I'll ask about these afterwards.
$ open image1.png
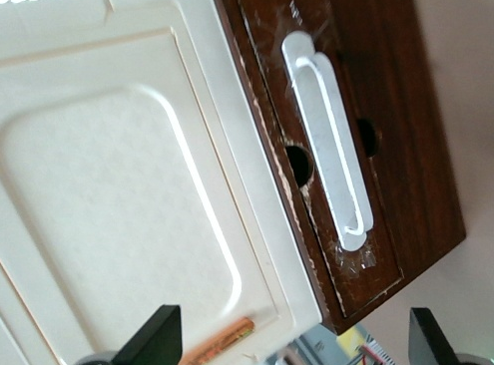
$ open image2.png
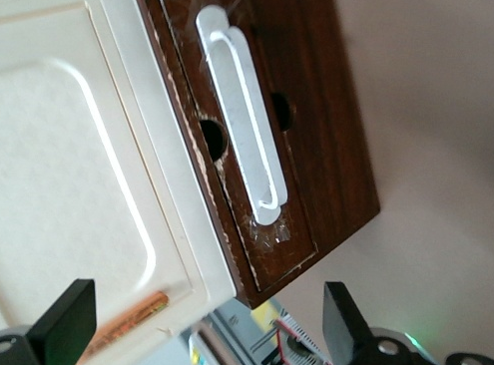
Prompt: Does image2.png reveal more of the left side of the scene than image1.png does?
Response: no

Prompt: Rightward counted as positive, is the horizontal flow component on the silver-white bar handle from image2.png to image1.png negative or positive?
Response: positive

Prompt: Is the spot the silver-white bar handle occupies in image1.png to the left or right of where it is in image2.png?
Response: right

